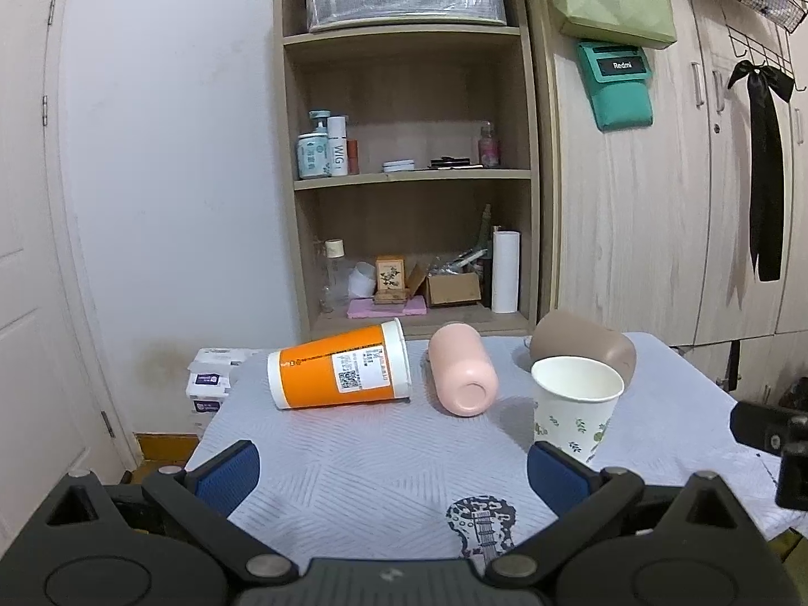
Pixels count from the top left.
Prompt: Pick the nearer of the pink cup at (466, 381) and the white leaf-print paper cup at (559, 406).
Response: The white leaf-print paper cup.

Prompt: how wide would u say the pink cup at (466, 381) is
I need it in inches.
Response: Around 2.2 in.

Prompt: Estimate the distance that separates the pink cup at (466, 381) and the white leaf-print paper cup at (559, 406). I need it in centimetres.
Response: Around 11.0 cm.

